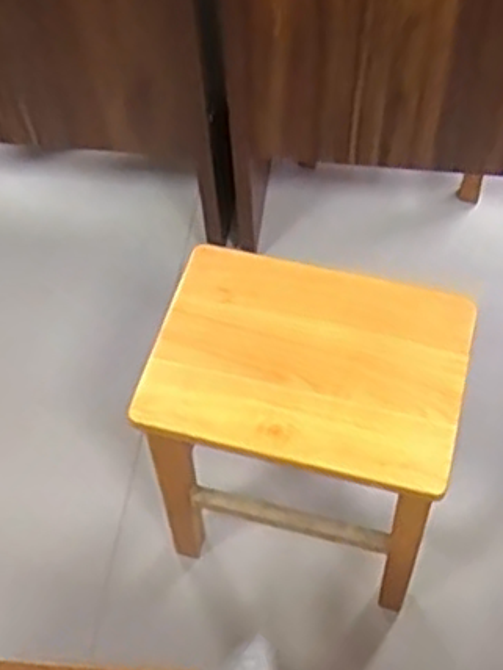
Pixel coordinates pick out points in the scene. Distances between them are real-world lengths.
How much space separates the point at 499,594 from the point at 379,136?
0.63m

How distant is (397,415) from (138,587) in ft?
1.94

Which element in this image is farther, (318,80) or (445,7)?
(318,80)

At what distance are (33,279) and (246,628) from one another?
2.761 ft

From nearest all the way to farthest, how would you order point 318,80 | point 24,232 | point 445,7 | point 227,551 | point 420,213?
point 445,7
point 318,80
point 227,551
point 420,213
point 24,232

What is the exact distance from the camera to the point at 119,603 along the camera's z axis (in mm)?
1329

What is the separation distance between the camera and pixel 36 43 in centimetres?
117.7

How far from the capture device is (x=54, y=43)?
117.3 centimetres

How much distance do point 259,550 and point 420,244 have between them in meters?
0.60

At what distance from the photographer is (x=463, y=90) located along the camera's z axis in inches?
45.41

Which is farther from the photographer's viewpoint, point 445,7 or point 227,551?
point 227,551

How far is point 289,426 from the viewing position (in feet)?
2.94

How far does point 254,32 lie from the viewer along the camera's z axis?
3.669 feet

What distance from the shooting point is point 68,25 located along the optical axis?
113.5 cm

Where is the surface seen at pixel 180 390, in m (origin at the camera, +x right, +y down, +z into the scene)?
(-0.070, 0.055, 0.917)

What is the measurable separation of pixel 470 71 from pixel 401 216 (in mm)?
458

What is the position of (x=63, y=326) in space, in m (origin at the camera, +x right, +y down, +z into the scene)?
(-0.367, -0.019, 1.791)

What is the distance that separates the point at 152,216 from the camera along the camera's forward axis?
1.65 m

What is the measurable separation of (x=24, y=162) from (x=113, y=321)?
34.4cm

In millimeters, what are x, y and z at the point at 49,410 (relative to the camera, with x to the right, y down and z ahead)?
(-402, 148, 1847)

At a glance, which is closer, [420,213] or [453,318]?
[453,318]

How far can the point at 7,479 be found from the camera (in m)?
1.86

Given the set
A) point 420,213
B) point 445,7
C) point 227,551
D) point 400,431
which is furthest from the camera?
point 420,213
